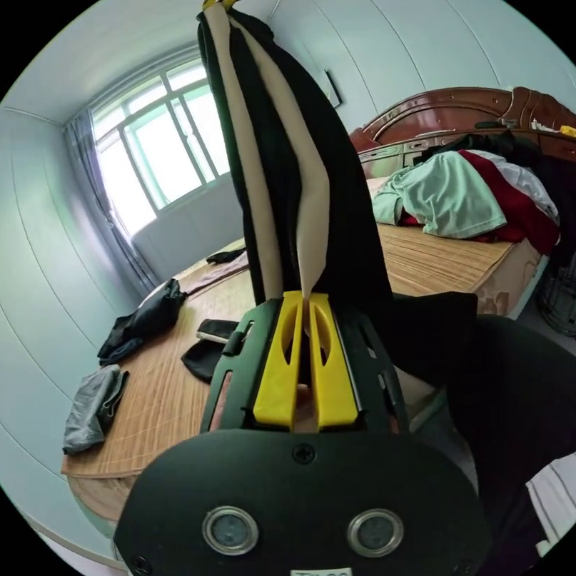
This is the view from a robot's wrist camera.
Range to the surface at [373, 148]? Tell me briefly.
The surface at [373, 148] sits about 1.55 meters away.
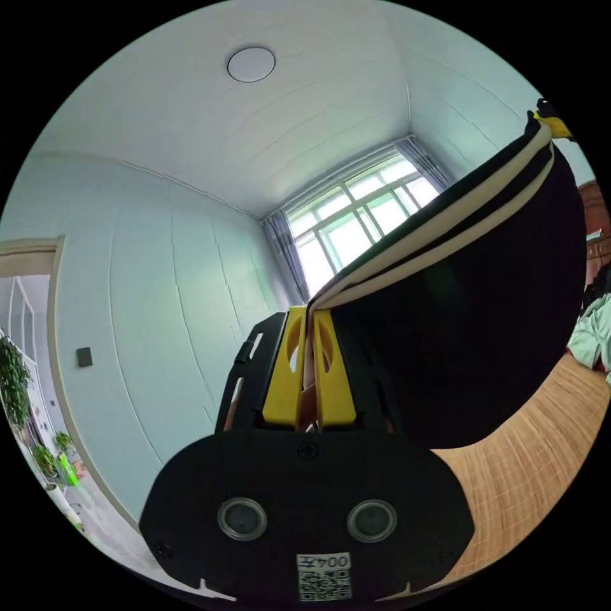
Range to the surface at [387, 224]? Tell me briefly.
The surface at [387, 224] sits about 2.52 meters away.
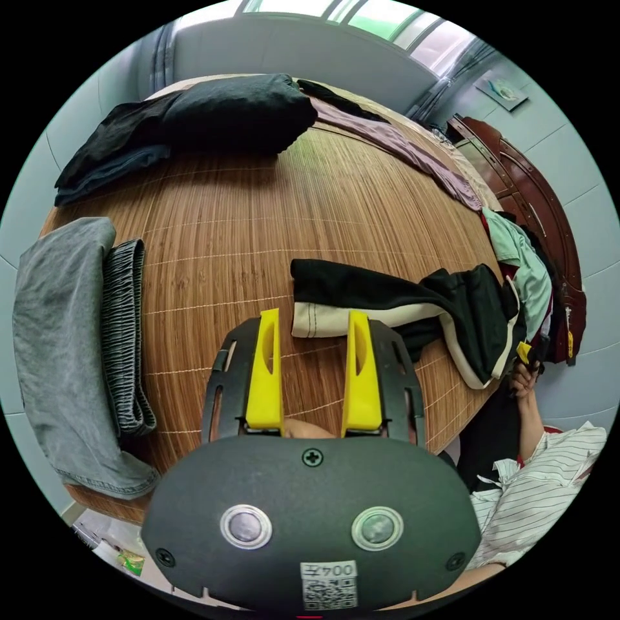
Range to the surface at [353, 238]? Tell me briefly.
The surface at [353, 238] sits about 0.29 meters away.
